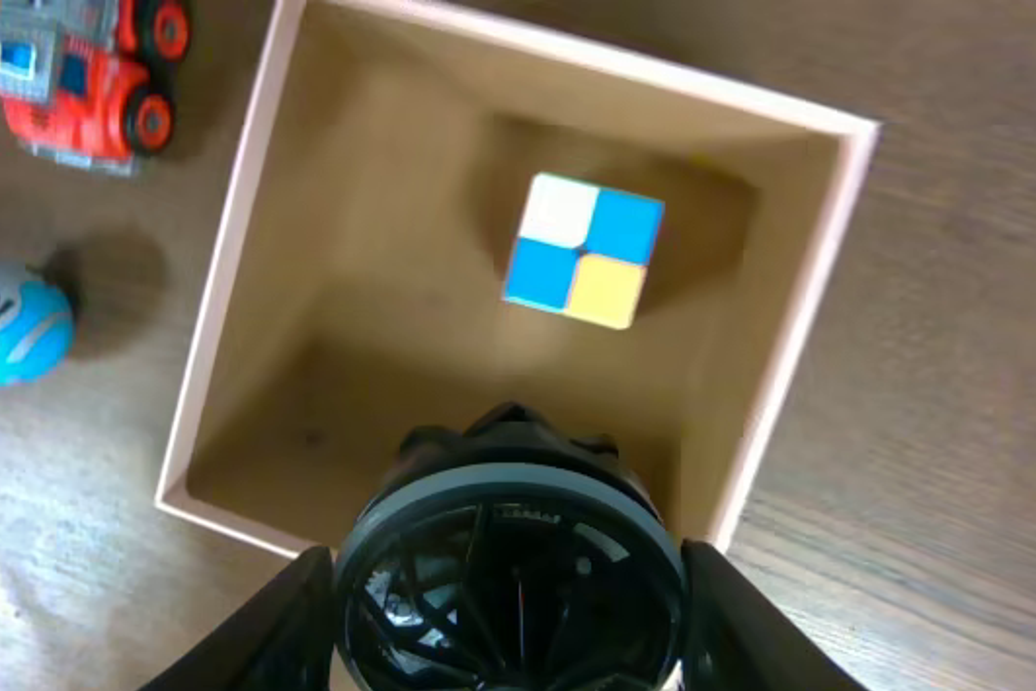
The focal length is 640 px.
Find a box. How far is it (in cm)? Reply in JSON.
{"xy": [426, 100], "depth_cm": 29.6}
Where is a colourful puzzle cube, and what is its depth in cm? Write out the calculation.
Position in the image: (586, 235)
Endpoints: (566, 316), (599, 187)
Size in the image = √((599 - 566)² + (316 - 187)²) = 133 px
Real size ≈ 5.1 cm
Distance = focal length × real size / size in the image = 640 × 5.1 / 133 = 24.5 cm
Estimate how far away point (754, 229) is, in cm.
28.1
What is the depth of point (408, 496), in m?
0.088
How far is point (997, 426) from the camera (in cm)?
28.0
